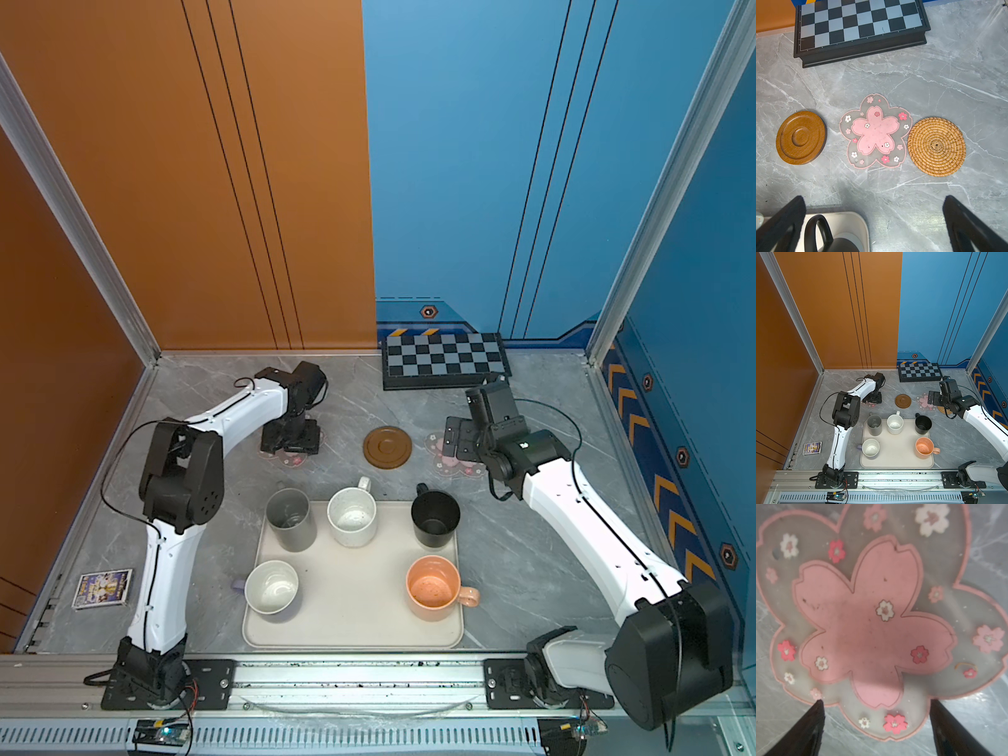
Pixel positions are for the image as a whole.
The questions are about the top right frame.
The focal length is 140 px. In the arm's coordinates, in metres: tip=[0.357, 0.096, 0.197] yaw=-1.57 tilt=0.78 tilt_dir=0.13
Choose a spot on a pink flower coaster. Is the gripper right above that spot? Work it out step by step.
Pink flower coaster: pixel (875, 131)
Where the gripper would land: (884, 181)
Error right in the image ≈ -0.016 m
Error up in the image ≈ 0.093 m
Image right, in the arm's axes = (cos(yaw), sin(yaw)) = (cos(-1.57), sin(-1.57)) = (0.001, -1.000)
Image up, in the arm's axes = (-sin(yaw), cos(yaw)) = (1.000, 0.001)
Move = error right × image right + error up × image up = -0.016 × (0.001, -1.000) + 0.093 × (1.000, 0.001) = (0.093, 0.016) m
Target = tip + move = (0.357, 0.096) + (0.093, 0.016) = (0.450, 0.112) m
Length of the move = √(0.093² + 0.016²) = 0.094 m
Lined up (within 0.02 m)? 0.094 ≥ 0.02, so no
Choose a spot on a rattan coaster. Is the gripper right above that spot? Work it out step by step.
Rattan coaster: pixel (936, 146)
Where the gripper would land: (884, 181)
Error right in the image ≈ 0.103 m
Error up in the image ≈ 0.060 m
Image right, in the arm's axes = (cos(yaw), sin(yaw)) = (cos(-1.57), sin(-1.57)) = (0.001, -1.000)
Image up, in the arm's axes = (-sin(yaw), cos(yaw)) = (1.000, 0.001)
Move = error right × image right + error up × image up = 0.103 × (0.001, -1.000) + 0.060 × (1.000, 0.001) = (0.060, -0.103) m
Target = tip + move = (0.357, 0.096) + (0.060, -0.103) = (0.417, -0.007) m
Length of the move = √(0.060² + (-0.103)²) = 0.119 m
Lined up (within 0.02 m)? 0.119 ≥ 0.02, so no
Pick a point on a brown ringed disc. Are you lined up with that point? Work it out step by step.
Brown ringed disc: pixel (800, 137)
Where the gripper would land: (884, 181)
Error right in the image ≈ -0.178 m
Error up in the image ≈ 0.084 m
Image right, in the arm's axes = (cos(yaw), sin(yaw)) = (cos(-1.57), sin(-1.57)) = (0.001, -1.000)
Image up, in the arm's axes = (-sin(yaw), cos(yaw)) = (1.000, 0.001)
Move = error right × image right + error up × image up = -0.178 × (0.001, -1.000) + 0.084 × (1.000, 0.001) = (0.084, 0.178) m
Target = tip + move = (0.357, 0.096) + (0.084, 0.178) = (0.441, 0.274) m
Length of the move = √(0.084² + 0.178²) = 0.197 m
Lined up (within 0.02 m)? 0.197 ≥ 0.02, so no
